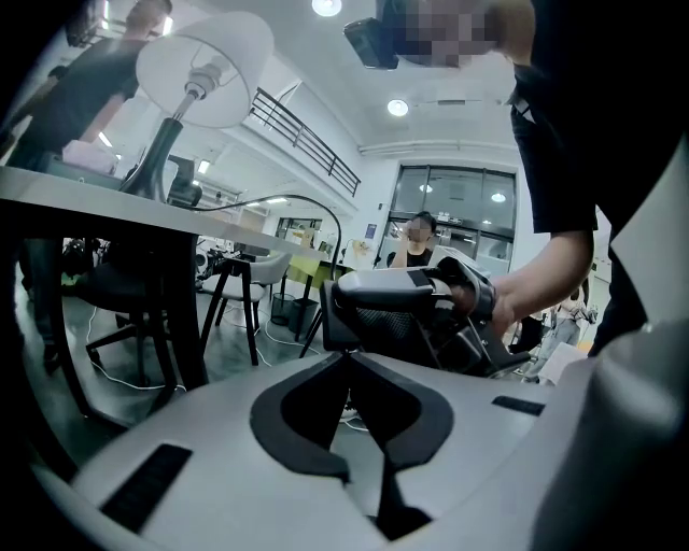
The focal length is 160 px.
1. From this vantage point, how far off is the spot at pixel 383,216? [cm]
450
2. How far is the spot at pixel 409,276 from where the picture was taken? [cm]
13
3. What's the camera's distance to the spot at pixel 462,145? [cm]
306
4. what depth is the spot at pixel 401,171 at
[cm]
456
5. Please report the distance between the lens and the spot at pixel 458,175. [cm]
367
6. For this image, determine the depth of the spot at pixel 229,373. [cm]
71
7. Tell me how far into the scene the spot at pixel 286,167 sits, measured from the camera. [cm]
293
8. Straight-line distance, the spot at pixel 383,216 to the spot at pixel 286,167? [cm]
287
